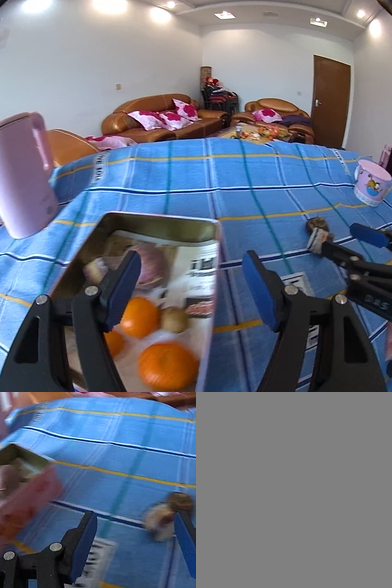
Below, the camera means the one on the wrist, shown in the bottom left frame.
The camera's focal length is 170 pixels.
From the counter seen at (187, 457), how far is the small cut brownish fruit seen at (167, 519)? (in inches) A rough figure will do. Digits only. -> 6
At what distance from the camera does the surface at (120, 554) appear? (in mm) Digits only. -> 161
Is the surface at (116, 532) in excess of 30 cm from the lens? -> No.
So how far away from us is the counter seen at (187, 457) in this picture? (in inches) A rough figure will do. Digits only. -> 10
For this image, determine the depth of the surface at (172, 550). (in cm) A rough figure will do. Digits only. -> 15
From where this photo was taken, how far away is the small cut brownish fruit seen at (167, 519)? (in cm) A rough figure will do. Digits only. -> 15
